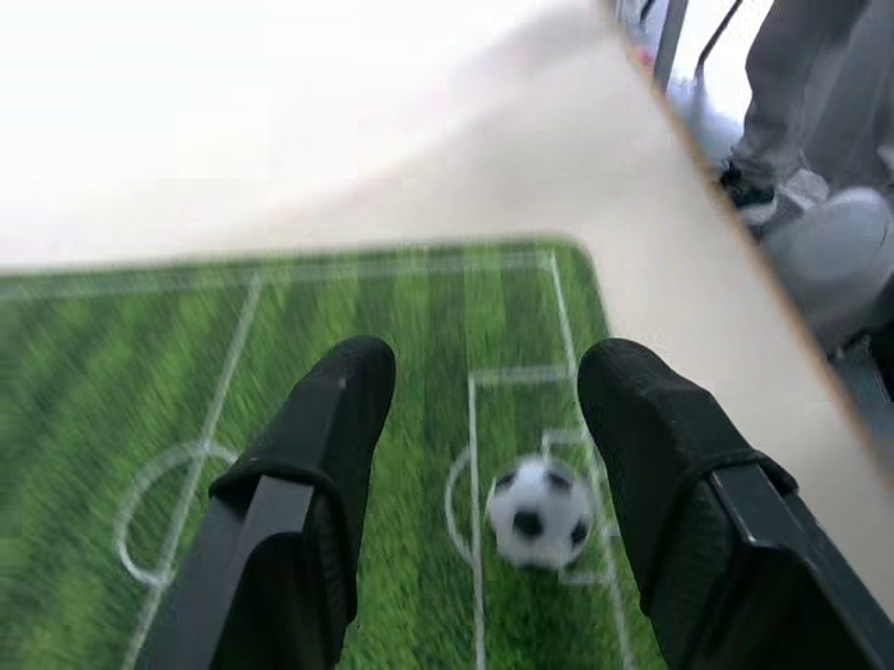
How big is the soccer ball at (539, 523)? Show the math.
True size ≈ 2.4 cm
Endpoints: (539, 457), (539, 567)
Size in pixels = 567 - 457 = 110 px
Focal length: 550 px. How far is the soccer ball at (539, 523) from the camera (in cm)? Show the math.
Depth = focal length * true size / size in pixels = 550 * 2.4 / 110 = 12.0 cm
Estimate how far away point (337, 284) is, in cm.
20.2
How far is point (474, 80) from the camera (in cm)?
30.7
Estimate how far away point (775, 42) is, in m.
0.999
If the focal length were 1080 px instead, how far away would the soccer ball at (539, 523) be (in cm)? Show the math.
Depth = focal length * true size / size in pixels = 1080 * 2.4 / 110 = 23.6 cm
